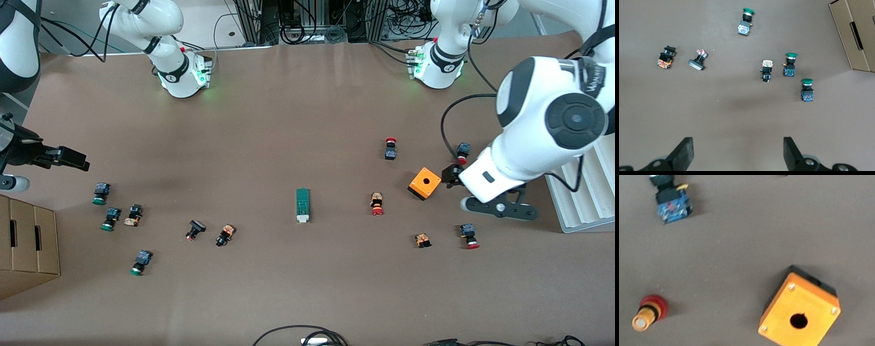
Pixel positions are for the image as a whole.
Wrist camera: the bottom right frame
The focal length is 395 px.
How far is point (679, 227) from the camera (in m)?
0.512
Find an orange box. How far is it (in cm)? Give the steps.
Location: (800, 311)
Endpoints: (772, 298), (829, 330)
Size in pixels = sqrt((829 - 772)^2 + (330 - 298)^2) = 65 px
Physical size: about 7.8 cm
Distance = focal length * physical size / size in pixels = 395 * 7.8 / 65 = 47.4 cm
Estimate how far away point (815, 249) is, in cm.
51.1
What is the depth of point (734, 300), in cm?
53.6
